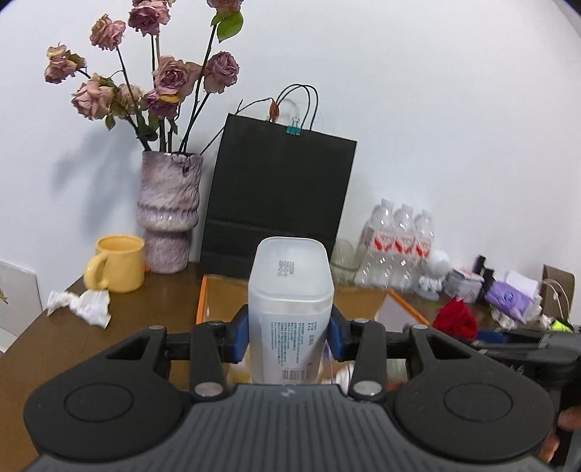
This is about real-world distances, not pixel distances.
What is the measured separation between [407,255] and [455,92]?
49.7 cm

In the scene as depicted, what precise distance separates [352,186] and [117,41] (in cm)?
59.0

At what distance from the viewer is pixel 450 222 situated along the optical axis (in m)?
0.688

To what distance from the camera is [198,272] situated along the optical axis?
0.504 m

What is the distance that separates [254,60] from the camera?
50.2cm

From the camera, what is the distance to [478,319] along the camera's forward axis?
0.575 m

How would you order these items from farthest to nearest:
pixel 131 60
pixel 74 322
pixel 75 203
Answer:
pixel 75 203 → pixel 131 60 → pixel 74 322

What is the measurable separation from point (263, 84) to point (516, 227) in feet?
3.177

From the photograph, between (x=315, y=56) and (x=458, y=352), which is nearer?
(x=458, y=352)

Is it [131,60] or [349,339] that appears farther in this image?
[131,60]

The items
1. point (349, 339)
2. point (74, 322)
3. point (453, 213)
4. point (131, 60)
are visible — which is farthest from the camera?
point (453, 213)

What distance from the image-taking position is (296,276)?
123mm

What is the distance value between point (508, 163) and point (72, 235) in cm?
134.7

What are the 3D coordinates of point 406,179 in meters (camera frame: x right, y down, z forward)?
(0.297, -0.162, 0.632)

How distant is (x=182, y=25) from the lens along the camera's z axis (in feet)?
1.452

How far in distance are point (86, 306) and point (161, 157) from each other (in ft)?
0.920

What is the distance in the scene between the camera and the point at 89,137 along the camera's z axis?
0.496 m

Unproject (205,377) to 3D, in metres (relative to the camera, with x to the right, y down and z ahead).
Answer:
(-0.022, 0.036, 0.064)

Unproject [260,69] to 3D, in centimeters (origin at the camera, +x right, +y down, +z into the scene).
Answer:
(-6.4, -38.5, 51.0)

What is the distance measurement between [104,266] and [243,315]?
0.386 m

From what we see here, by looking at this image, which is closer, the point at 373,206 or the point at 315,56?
the point at 315,56

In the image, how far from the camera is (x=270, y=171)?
1.586 ft

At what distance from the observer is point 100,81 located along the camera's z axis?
283 millimetres
